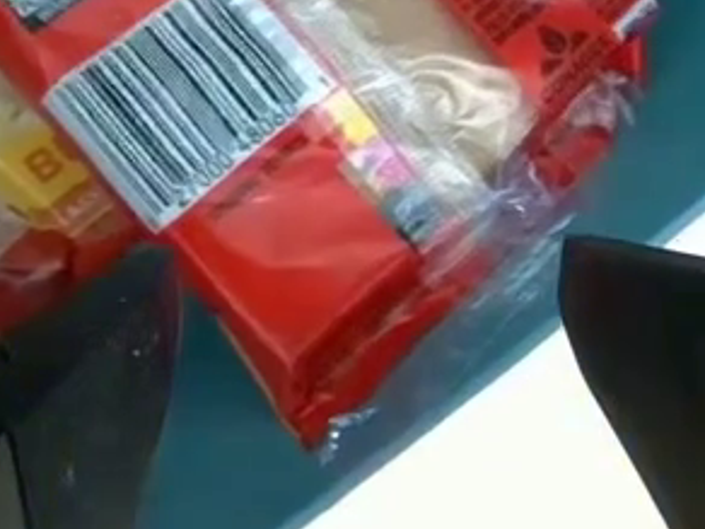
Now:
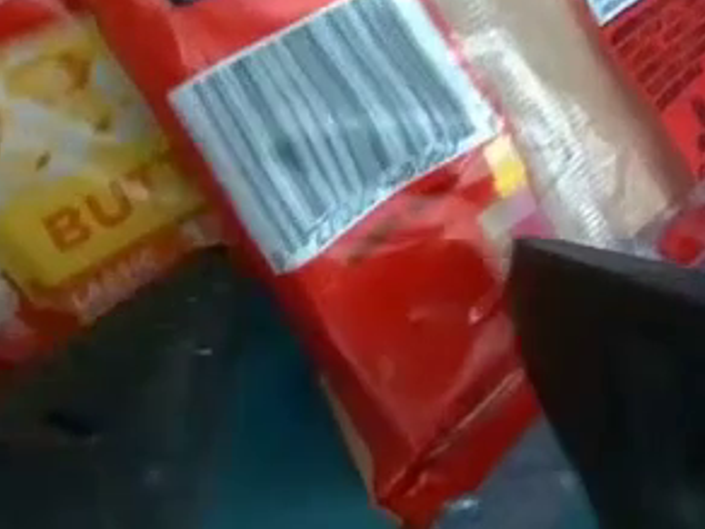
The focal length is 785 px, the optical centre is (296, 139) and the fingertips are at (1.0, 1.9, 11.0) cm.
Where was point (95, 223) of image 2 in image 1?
[63, 158]
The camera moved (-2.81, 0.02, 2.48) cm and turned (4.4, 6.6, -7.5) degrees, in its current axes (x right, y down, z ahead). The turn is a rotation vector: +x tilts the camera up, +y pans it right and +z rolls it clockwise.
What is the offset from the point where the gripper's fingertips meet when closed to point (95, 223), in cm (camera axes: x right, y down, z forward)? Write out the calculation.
Same point in image 1: (63, 158)
Lens distortion: small
Without the rotation = (63, 158) rotated by (-4.4, -6.6, 7.5) degrees = (-45, 182)
Parallax in x = -45 - 95 = -140 px
Pixels from centre = -45 - 296 = -341 px
Depth = (focal length * move right - pixels from centre * move ahead) / parallax = (785 * (-2.81) - (-341) * 2.48) / (-140) = (-2205.85 - (-845.68)) / (-140) = -1360.17 / (-140) = 9.7 cm
Right of the camera = (x - centre x) * depth / focal length = (95 - 296) * 9.7 / 785 = -2.5 cm
Down from the camera = (y - centre y) * depth / focal length = (223 - 139) * 9.7 / 785 = 1.0 cm
Offset = (right, down, depth) - fingertips = (-2.5, 1.0, 9.7) - (1.0, 1.9, 11.0) = (-3.5, -0.9, -1.3) cm
If I closed now, would that point be between the fingertips? maybe
